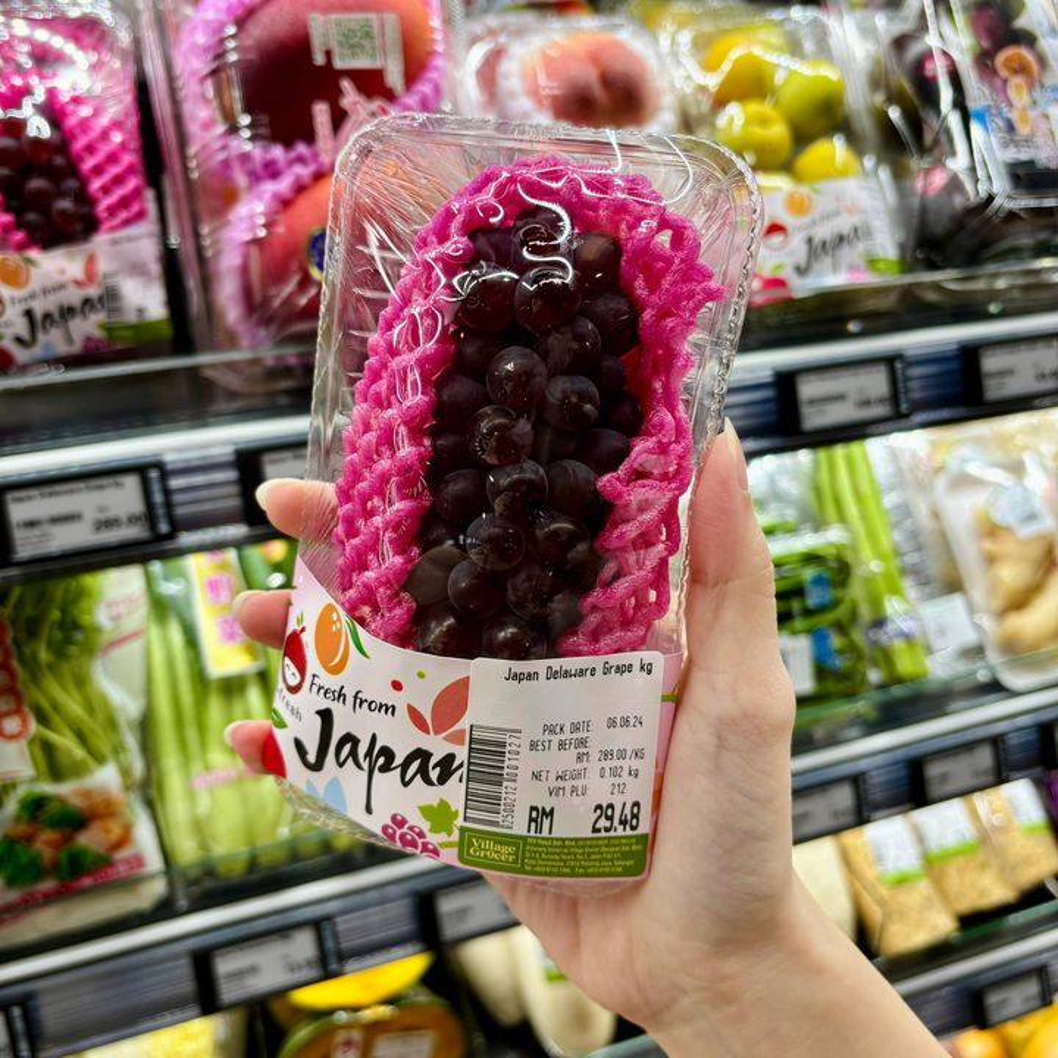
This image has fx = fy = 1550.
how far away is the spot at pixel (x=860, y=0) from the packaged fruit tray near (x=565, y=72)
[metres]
0.201
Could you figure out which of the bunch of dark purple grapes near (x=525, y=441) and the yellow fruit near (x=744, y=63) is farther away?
yellow fruit
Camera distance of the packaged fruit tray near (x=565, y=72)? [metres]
0.719
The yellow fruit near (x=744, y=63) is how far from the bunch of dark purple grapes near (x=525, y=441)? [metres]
0.390
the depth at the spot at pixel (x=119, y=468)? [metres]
0.566
